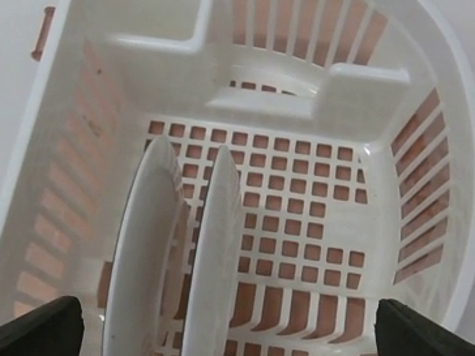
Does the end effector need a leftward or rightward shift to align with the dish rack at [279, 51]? right
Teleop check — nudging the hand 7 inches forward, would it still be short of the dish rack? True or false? true
